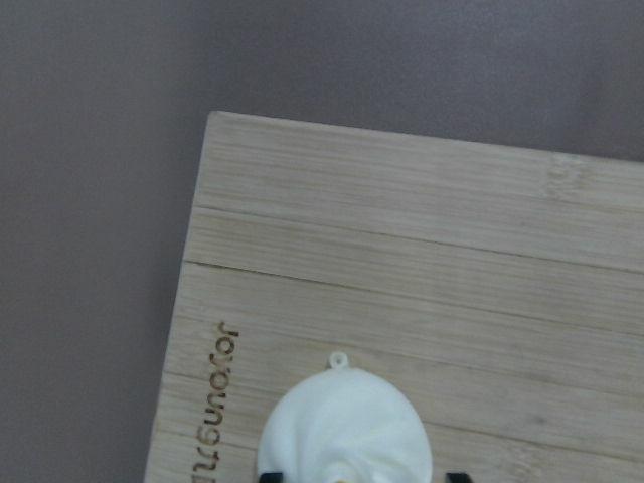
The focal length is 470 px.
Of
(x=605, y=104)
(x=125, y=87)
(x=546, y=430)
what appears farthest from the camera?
(x=125, y=87)

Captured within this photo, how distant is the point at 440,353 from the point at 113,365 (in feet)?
0.458

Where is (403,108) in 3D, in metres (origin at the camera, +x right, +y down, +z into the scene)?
(0.035, -0.057, 0.201)

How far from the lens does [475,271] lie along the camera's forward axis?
0.589ft

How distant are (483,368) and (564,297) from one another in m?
0.041

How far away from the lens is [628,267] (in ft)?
0.571

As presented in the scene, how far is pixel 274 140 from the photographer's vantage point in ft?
0.631

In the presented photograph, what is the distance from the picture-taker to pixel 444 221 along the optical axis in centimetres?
18.2

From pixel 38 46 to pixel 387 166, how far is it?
176 mm

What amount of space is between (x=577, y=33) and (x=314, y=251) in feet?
0.477

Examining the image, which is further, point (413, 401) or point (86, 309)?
point (86, 309)

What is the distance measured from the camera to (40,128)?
0.709 feet

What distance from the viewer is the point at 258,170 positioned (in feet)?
0.628

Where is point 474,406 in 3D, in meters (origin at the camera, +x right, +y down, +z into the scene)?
(0.057, 0.063, 0.176)

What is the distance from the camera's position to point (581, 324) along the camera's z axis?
174 mm

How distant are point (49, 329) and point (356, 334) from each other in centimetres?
13.8

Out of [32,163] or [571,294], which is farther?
[32,163]

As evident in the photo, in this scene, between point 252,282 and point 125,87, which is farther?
point 125,87

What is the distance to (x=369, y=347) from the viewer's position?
181 millimetres

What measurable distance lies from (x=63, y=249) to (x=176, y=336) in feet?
0.234

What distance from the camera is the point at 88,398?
203 millimetres

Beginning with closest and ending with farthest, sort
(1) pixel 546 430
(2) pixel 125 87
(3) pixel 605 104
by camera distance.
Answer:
(1) pixel 546 430
(3) pixel 605 104
(2) pixel 125 87

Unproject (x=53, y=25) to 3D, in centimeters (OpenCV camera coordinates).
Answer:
(-12.8, -10.2, 22.0)
